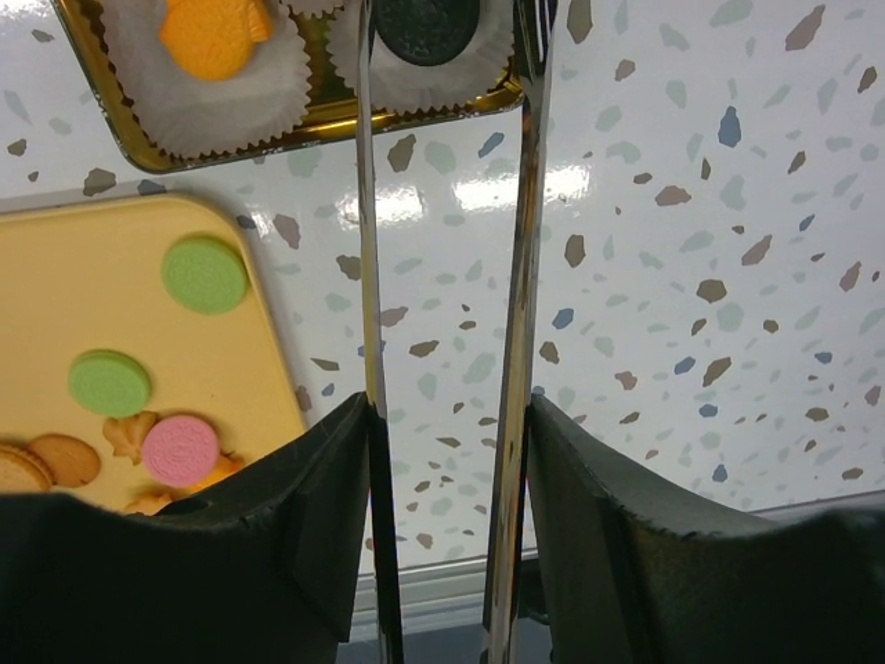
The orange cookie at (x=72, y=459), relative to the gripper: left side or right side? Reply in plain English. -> The orange cookie at (x=72, y=459) is positioned to the gripper's left.
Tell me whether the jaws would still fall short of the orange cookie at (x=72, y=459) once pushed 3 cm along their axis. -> Yes
